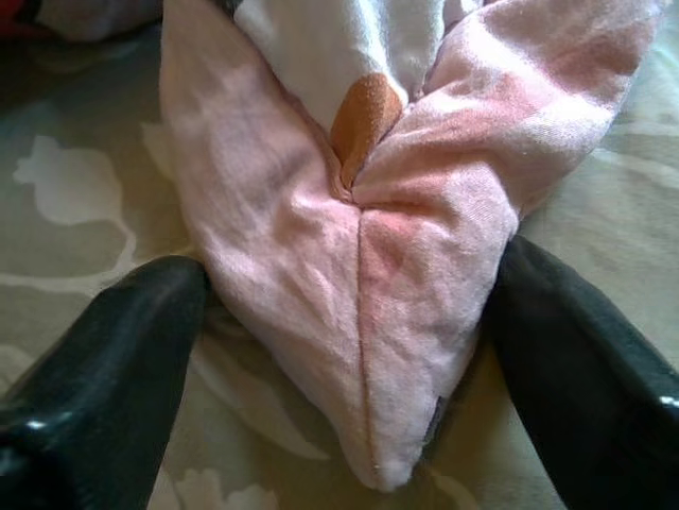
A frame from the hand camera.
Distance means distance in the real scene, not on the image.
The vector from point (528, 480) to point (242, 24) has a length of 11.3cm.
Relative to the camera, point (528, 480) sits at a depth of 8.5cm.
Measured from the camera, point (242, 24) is 9.2cm away.
